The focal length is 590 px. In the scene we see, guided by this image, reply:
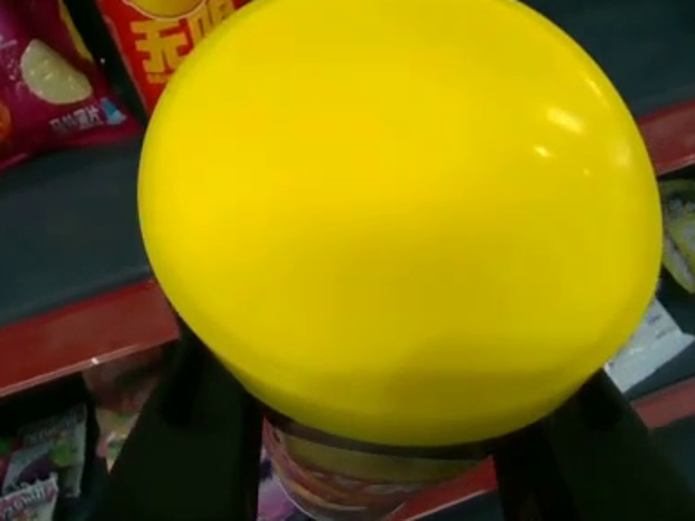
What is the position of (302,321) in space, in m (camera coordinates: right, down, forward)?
(-0.005, 0.007, 0.068)

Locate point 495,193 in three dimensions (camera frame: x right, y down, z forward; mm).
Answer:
(18, -8, 73)

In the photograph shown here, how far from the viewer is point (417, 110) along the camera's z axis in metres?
0.076

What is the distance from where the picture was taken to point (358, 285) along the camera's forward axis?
0.070 meters

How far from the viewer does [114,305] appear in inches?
13.16

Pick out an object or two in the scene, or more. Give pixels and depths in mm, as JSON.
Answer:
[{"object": "yellow lid", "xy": [398, 208], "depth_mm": 72}]

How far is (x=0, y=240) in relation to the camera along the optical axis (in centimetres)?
39.0

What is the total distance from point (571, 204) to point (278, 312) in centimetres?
3.8

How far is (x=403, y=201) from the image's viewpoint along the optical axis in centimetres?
7.2

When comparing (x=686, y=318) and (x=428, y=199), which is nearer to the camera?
(x=428, y=199)

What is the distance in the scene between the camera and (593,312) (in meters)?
0.071

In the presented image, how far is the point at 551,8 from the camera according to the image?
1.615ft

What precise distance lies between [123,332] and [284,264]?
299 millimetres

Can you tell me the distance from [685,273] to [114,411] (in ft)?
2.421

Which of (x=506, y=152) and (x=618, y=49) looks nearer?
(x=506, y=152)

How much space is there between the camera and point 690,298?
0.761m

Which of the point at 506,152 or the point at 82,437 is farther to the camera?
the point at 82,437

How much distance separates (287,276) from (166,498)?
0.030 meters
